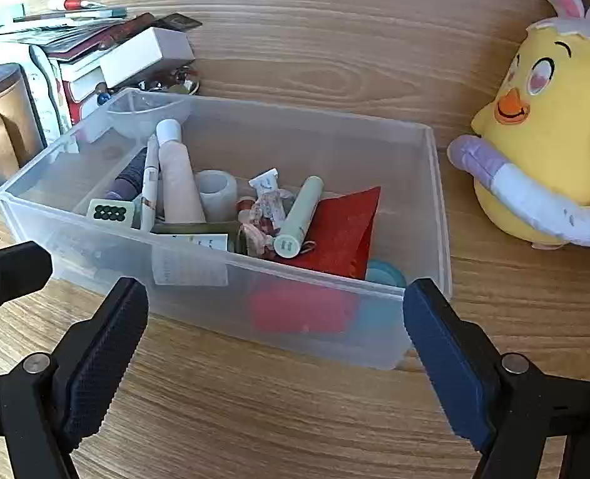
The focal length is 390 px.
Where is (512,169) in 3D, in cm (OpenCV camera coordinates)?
(14.0, -4.0, 21.7)

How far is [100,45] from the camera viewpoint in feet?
0.951

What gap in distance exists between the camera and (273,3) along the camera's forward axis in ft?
1.049

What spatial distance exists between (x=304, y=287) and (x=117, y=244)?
0.095 metres

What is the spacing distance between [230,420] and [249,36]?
1.116 ft

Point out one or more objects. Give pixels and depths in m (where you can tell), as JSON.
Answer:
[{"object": "pale green tube", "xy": [300, 214], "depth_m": 0.250}, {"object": "clear plastic bin", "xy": [331, 321]}, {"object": "dice-like tile", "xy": [109, 212]}, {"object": "yellow bunny-eared chick plush", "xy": [569, 146], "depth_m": 0.196}, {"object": "red packet", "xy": [343, 227], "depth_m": 0.245}]

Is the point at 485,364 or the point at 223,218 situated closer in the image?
the point at 485,364

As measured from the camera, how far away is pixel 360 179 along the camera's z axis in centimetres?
30.2

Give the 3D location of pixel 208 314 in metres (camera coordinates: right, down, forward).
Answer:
(-0.047, 0.042, 0.207)

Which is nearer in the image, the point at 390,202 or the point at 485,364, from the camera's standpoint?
the point at 485,364

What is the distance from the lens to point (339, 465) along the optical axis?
167 millimetres

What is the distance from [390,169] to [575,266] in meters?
0.182

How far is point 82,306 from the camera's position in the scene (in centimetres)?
22.7

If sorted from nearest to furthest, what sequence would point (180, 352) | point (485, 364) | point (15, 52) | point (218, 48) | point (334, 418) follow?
1. point (485, 364)
2. point (334, 418)
3. point (180, 352)
4. point (15, 52)
5. point (218, 48)

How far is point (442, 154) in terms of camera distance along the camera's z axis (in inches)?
14.61

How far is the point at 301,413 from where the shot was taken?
189mm

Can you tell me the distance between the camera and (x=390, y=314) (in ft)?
0.548

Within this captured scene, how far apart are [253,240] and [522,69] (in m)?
0.227
